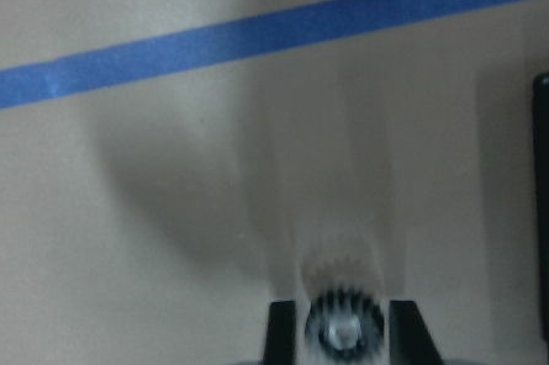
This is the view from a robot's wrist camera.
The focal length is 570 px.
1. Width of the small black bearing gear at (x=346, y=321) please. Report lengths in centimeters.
2.1 centimetres
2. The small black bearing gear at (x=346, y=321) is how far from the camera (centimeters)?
15.2 centimetres
